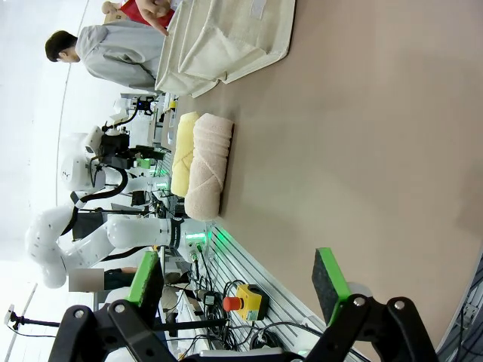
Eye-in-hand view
longest dimension the white towel seen at (212, 132)
~211mm
which is nearer, the pale yellow towel seen at (185, 143) or the white towel seen at (212, 132)
The white towel
100mm wide hole, the white towel seen at (212, 132) pass or not
Write 1 for yes and 0 for no.
1
